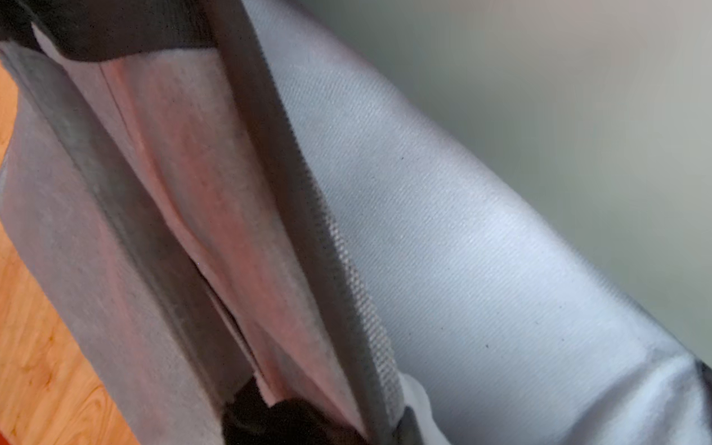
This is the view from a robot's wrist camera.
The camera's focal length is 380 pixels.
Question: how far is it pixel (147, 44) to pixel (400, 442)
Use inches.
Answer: About 4 inches.

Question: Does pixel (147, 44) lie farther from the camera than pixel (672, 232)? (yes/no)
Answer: No.

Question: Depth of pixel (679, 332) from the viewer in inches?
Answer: About 6 inches.

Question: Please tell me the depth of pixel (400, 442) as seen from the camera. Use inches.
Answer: About 3 inches.

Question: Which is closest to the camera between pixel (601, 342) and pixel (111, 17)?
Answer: Pixel (111, 17).

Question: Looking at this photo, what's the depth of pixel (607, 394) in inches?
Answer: About 6 inches.

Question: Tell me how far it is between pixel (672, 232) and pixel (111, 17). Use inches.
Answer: About 8 inches.

